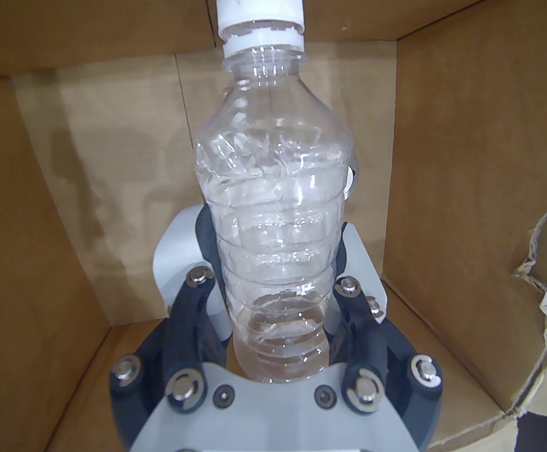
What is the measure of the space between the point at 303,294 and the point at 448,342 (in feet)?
0.524

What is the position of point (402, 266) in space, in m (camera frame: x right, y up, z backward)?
(0.126, -0.039, -0.230)

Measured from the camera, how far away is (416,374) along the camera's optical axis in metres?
0.070

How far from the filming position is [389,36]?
178 millimetres

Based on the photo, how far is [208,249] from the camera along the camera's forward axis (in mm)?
112

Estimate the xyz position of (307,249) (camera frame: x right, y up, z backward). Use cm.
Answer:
(1.5, -1.0, -10.8)

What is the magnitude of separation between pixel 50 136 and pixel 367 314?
242mm

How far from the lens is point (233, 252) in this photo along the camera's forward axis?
0.359ft

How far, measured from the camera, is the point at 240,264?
10.9 centimetres

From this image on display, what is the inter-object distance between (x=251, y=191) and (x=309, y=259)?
0.040 metres

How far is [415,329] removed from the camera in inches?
8.03

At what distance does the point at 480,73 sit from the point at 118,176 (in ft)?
0.855

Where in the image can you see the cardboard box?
(446, 160)

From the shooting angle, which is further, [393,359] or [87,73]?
[87,73]

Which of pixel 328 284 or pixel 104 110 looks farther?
pixel 104 110

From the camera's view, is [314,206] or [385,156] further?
[385,156]

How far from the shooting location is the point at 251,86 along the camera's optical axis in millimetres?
97

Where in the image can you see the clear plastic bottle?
(271, 171)

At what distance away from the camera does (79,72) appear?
0.538 ft
